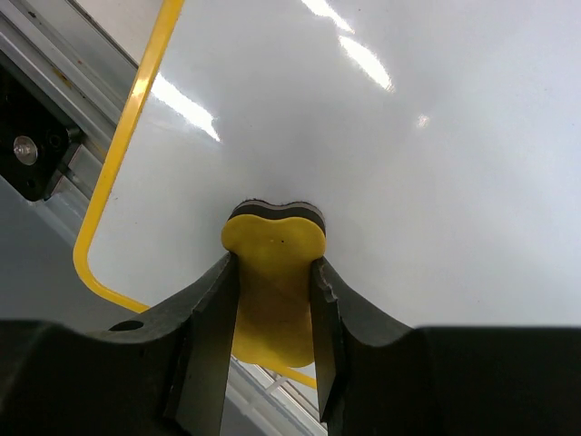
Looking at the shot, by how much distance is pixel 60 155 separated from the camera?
23.5 centimetres

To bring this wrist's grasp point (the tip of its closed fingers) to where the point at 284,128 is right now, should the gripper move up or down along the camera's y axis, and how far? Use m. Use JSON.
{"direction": "up", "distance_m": 0.053}

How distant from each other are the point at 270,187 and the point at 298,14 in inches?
2.48

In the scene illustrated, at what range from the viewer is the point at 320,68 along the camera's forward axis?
4.91 inches

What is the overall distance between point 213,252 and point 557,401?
0.144 m

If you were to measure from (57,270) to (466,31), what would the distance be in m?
0.308

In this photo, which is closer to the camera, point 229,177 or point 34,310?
point 229,177

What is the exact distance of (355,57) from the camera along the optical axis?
122 mm

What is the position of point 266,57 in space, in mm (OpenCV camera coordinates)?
(-9, -58, 124)

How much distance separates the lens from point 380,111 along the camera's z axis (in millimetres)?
130

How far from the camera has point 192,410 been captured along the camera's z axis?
0.262ft

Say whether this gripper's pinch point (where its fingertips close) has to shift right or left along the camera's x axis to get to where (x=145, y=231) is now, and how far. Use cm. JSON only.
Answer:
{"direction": "left", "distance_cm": 5.7}

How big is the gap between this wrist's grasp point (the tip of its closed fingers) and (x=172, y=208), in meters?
0.050

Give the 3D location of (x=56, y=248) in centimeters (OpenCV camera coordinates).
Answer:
(-18.0, 1.9, 27.1)

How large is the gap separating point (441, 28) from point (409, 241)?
81mm

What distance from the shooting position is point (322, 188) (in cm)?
14.5

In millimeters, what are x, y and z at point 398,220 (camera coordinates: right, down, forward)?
(45, -1, 150)

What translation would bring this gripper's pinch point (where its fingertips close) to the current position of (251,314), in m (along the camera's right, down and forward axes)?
(-0.011, 0.022, 0.001)

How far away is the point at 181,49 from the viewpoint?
122mm

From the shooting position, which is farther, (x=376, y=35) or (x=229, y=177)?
(x=229, y=177)

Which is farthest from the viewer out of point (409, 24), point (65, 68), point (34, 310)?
point (34, 310)

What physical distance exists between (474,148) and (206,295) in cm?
11.2

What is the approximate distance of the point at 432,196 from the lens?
0.477 ft

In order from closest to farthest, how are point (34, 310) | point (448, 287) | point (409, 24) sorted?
point (409, 24) → point (448, 287) → point (34, 310)

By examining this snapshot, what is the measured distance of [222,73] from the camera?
0.415 ft

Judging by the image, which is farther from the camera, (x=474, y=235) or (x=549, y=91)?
(x=474, y=235)
